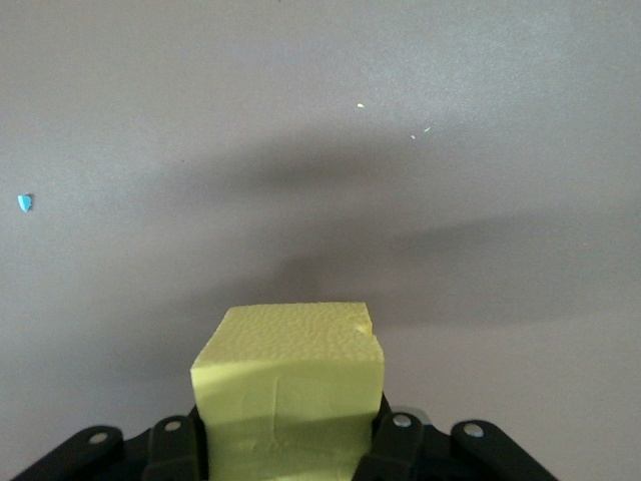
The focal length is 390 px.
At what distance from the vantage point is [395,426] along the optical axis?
4.37 inches

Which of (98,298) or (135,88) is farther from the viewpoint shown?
(98,298)

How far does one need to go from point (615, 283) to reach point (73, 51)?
0.363m

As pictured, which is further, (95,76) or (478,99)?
(95,76)

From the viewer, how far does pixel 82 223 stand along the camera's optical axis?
27.5 cm

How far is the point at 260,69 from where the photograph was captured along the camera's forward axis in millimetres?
228

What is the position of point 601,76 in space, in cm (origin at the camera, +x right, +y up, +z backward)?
(14.8, 8.8, -20.3)

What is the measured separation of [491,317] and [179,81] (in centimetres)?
24.6

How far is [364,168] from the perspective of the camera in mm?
236

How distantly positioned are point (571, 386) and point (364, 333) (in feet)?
0.672

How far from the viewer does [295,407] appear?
0.376 feet

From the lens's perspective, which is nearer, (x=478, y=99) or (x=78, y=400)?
(x=478, y=99)

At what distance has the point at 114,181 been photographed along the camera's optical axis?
0.262m

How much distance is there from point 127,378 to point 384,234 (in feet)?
0.768

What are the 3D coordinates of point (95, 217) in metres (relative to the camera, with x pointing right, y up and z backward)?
(-0.161, 0.017, -0.272)

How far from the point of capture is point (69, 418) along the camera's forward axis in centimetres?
33.0

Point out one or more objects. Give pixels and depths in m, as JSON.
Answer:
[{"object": "yellow block", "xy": [290, 386], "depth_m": 0.113}]

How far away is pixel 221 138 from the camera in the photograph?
0.243 meters
